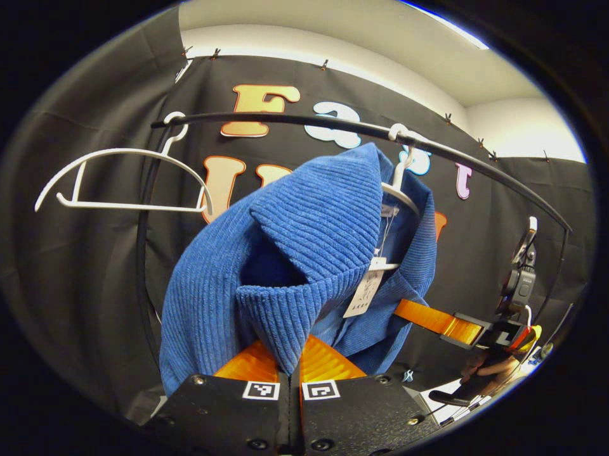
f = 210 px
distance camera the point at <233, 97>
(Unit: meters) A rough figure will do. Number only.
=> 0.63
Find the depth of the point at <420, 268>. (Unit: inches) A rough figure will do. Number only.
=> 9
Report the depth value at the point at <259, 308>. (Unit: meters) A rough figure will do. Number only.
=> 0.09
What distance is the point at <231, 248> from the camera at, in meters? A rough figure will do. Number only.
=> 0.11
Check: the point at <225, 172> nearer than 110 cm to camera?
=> Yes
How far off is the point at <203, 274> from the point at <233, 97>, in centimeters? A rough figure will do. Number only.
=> 86
